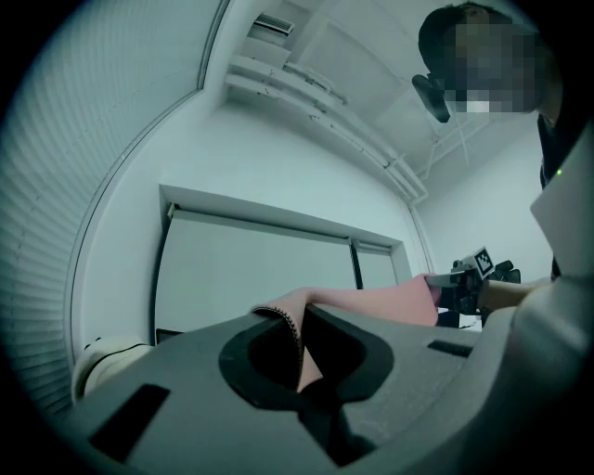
Prompt: depth from camera for the spot at x=244, y=133
Round it.
Response: approximately 0.90 m

Prompt: depth from camera for the spot at x=251, y=144
Round it.
Response: approximately 0.89 m

Prompt: depth from camera for the spot at x=251, y=271
Round it.
Response: approximately 0.71 m

